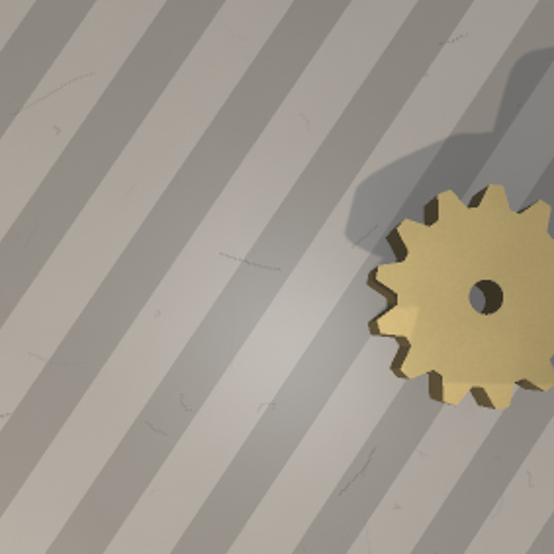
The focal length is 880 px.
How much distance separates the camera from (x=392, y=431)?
214 millimetres

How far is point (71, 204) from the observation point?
0.707 ft

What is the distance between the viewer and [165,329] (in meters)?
0.214

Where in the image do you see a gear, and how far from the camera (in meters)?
(509,290), 0.202 meters

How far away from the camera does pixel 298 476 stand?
212 mm

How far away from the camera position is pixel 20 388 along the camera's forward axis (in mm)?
211

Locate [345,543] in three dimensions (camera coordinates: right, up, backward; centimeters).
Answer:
(1.7, -6.5, -21.1)

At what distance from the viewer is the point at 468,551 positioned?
21.2cm

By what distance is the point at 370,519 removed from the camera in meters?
0.212

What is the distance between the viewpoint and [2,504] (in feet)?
0.685

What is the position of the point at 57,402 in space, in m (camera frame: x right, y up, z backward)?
(-0.052, -0.030, -0.211)
